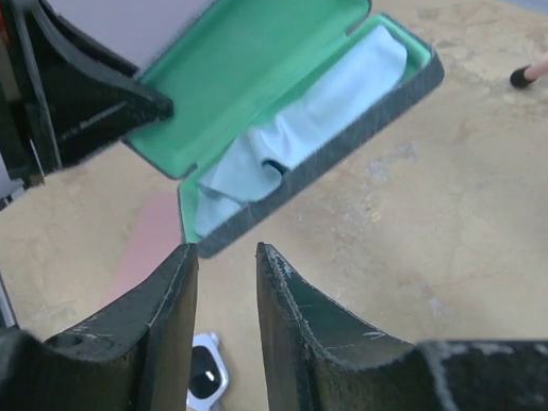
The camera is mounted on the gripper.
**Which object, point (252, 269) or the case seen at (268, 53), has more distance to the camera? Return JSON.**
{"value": "point (252, 269)"}

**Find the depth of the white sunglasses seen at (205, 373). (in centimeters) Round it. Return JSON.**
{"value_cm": 41}

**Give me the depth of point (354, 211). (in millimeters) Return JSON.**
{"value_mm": 485}

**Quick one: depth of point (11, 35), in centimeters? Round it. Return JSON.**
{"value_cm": 18}

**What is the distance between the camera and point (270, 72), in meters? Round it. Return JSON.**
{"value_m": 0.27}

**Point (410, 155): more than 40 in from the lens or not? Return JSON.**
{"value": false}

